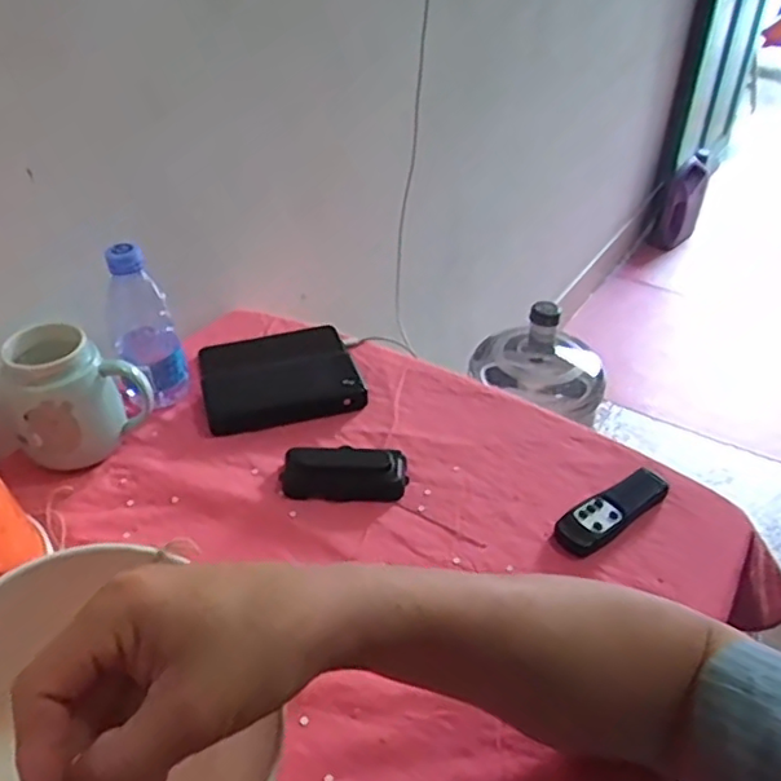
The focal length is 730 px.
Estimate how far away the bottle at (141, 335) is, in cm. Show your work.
Edge pixels: (112, 245), (168, 406)
Physical size across the view ≈ 16.0 cm
Size in pixels = √((168 − 112)² + (406 − 245)²) = 170 px
Distance from the camera = focal length × physical size / size in pixels = 730 × 16.0 / 170 = 68.7 cm
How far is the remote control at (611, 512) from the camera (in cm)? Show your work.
Edge pixels: (562, 549), (659, 476)
Physical size across the view ≈ 10.2 cm
Size in pixels = √((659 − 562)² + (549 − 476)²) = 121 px
Distance from the camera = focal length × physical size / size in pixels = 730 × 10.2 / 121 = 61.5 cm
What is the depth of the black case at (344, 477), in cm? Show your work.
Edge pixels: (280, 474), (408, 476)
Physical size across the view ≈ 11.2 cm
Size in pixels = √((408 − 280)² + (476 − 474)²) = 128 px
Distance from the camera = focal length × physical size / size in pixels = 730 × 11.2 / 128 = 63.9 cm
